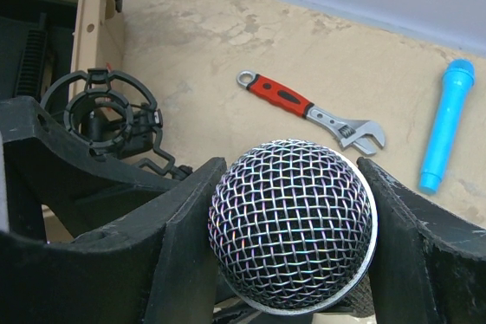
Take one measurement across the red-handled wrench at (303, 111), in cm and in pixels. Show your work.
Physical span ≈ 22.9 cm
Endpoints: (246, 88), (383, 145)
Span in the image = √((383 - 246)² + (145 - 88)²) = 148 px
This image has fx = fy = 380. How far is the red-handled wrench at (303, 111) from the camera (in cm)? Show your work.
Distance = focal length · physical span / span in the image = 380 · 22.9 / 148 = 58.8 cm
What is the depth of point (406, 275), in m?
0.09
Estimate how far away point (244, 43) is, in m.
0.66
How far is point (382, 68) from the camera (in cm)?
64.2
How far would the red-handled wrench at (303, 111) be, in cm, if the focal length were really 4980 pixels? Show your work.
Distance = focal length · physical span / span in the image = 4980 · 22.9 / 148 = 770.6 cm
